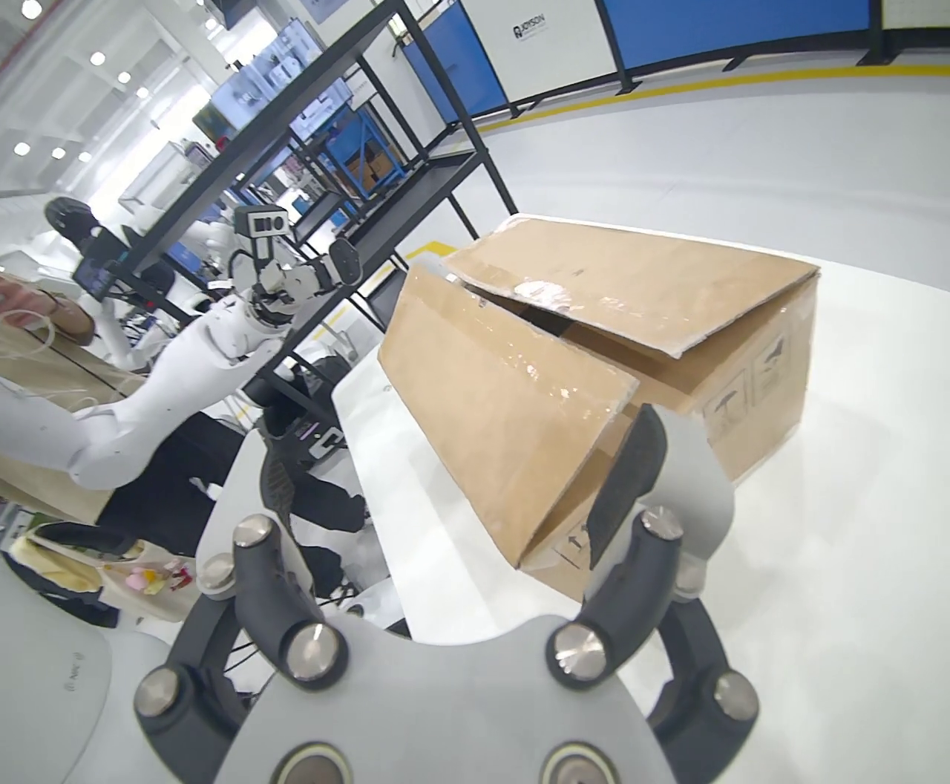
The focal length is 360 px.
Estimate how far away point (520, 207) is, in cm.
217.8
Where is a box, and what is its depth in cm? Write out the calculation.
Pixel: (525, 366)
Edge pixels: (448, 469), (743, 249)
Apparent size = √((743 − 448)² + (469 − 249)²) = 368 px
Real size ≈ 23.7 cm
Distance = focal length × real size / apparent size = 360 × 23.7 / 368 = 23.2 cm
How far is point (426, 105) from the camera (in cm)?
344.7
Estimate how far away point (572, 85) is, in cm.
257.5
